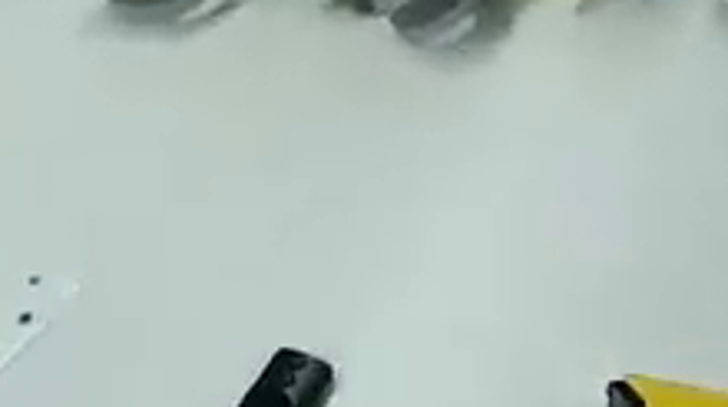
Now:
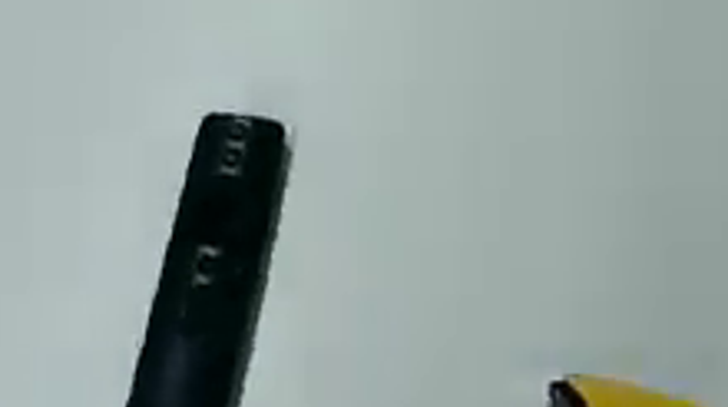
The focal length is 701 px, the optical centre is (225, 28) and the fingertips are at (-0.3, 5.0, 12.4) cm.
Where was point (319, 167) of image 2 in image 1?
[353, 401]
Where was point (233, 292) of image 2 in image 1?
out of view
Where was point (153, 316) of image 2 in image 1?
out of view
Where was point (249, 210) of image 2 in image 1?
out of view
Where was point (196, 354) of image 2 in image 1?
out of view
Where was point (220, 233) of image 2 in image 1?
out of view
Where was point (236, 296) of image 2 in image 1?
out of view
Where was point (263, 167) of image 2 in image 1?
[310, 391]
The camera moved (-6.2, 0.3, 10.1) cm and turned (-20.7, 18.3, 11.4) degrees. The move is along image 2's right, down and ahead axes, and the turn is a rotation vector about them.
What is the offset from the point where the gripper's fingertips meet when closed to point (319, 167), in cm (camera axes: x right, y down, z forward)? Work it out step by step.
Match in image 1: (353, 401)
Lens distortion: too large to triangulate
Depth ~ 29.1 cm
Right of the camera = (x - centre x) * depth / focal length = (319 - 225) * 29.1 / 701 = 3.9 cm
Down from the camera = (y - centre y) * depth / focal length = (167 - 28) * 29.1 / 701 = 5.8 cm
From the fingertips = (right, down, depth) - fingertips = (3.9, 5.8, 29.1) - (-0.3, 5.0, 12.4) = (4.2, 0.8, 16.7) cm
Would closing now pinch that exact spot? no
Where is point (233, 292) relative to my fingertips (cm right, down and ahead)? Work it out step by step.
Match in image 1: out of view, so can't triangulate
Depth ~ 25.9 cm
Right of the camera ~ 0.3 cm
Down from the camera ~ 10.3 cm
From the fingertips = (right, down, depth) - fingertips = (0.3, 10.3, 25.9) - (-0.3, 5.0, 12.4) = (0.6, 5.3, 13.5) cm
Would closing now pinch that exact spot? no
